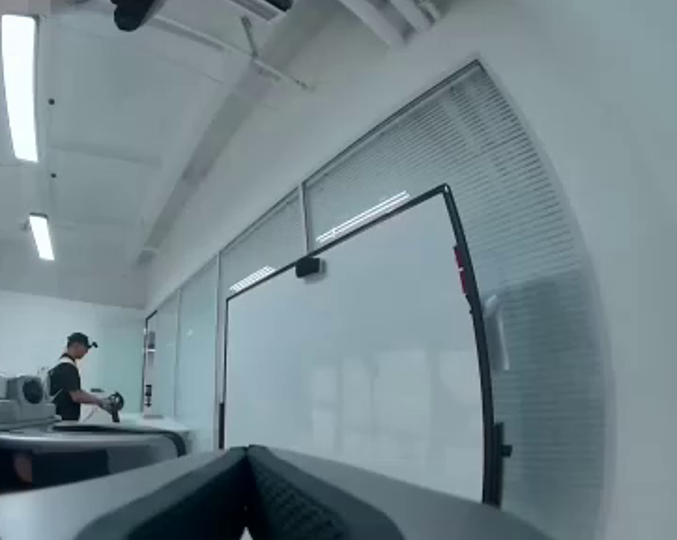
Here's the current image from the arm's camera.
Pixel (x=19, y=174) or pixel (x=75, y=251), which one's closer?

Pixel (x=19, y=174) is nearer the lens.

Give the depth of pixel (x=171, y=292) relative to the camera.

Somewhere near 3.17 meters.

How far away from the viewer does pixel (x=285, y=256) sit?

Around 1.72 meters.

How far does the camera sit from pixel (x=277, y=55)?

It's 1.97 meters away.

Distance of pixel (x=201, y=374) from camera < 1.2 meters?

No.

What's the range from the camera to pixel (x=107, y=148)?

It's roughly 2.20 meters from the lens.

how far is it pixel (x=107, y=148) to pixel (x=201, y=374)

Estimated: 2.55 meters.

